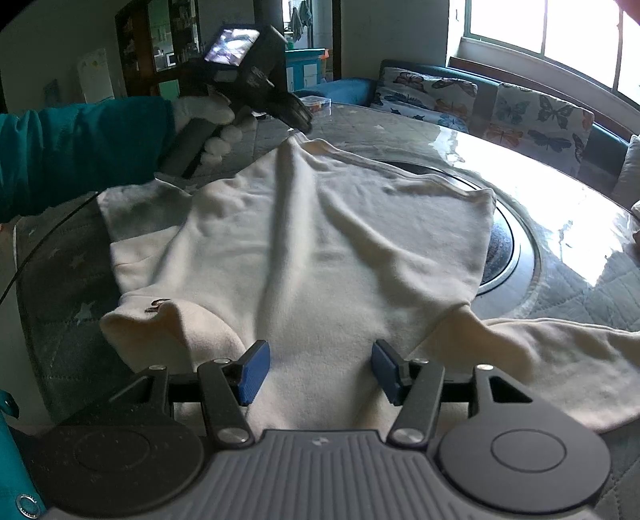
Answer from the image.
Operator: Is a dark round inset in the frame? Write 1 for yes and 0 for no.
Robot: 1
